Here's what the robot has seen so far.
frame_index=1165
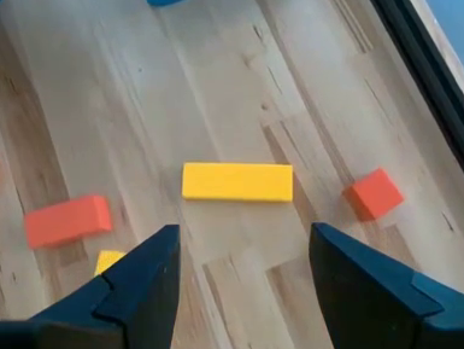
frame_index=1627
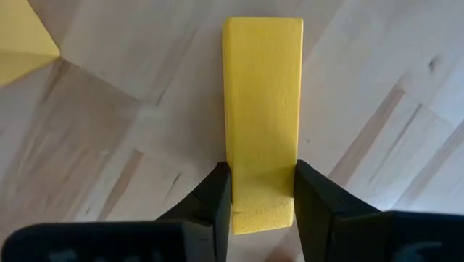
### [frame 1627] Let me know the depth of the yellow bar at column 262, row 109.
9.1cm

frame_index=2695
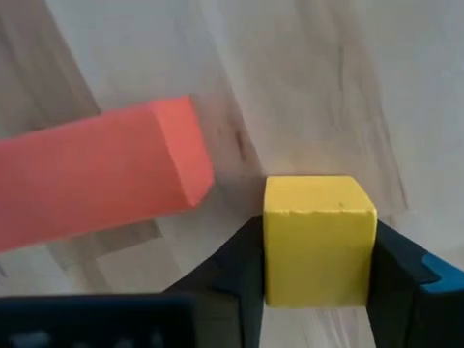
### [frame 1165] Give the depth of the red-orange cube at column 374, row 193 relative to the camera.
29.7cm

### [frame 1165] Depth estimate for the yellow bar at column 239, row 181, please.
32.2cm

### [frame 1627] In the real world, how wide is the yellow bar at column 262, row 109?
3.0cm

